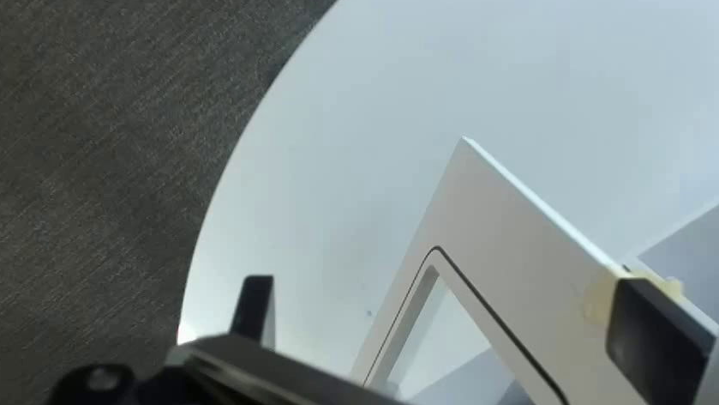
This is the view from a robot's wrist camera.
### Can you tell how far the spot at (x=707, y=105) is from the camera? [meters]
0.477 m

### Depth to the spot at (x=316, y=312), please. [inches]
20.3 in

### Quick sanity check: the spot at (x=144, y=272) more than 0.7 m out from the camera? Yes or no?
yes

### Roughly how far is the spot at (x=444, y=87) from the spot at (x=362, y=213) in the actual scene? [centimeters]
11.3 cm

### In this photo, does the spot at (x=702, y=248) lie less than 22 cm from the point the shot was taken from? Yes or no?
no

